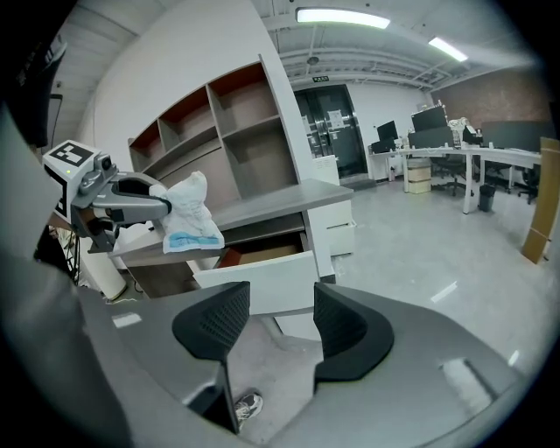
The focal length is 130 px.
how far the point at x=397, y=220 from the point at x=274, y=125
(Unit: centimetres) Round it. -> Approx. 166 cm.
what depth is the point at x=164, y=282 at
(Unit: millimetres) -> Approx. 553 mm.
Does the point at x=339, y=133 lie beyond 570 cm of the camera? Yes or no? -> No.
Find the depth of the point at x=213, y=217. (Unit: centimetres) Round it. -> Approx. 32 cm.
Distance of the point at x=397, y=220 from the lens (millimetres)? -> Approx. 1255 mm.
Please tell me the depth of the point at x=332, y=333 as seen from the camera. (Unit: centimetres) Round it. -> Approx. 6 cm.
